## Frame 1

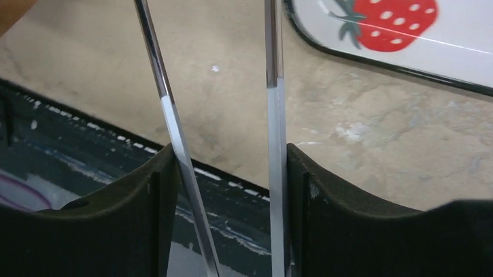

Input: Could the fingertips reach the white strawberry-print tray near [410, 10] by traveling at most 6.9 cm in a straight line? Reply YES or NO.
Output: NO
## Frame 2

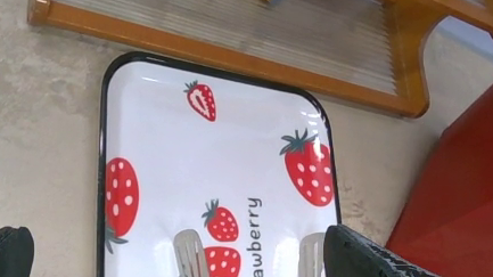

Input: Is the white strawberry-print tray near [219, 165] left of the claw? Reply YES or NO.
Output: NO
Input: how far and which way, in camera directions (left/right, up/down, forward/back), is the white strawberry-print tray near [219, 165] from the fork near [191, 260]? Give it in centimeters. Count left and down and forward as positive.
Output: (-2.6, -8.3, 4.1)
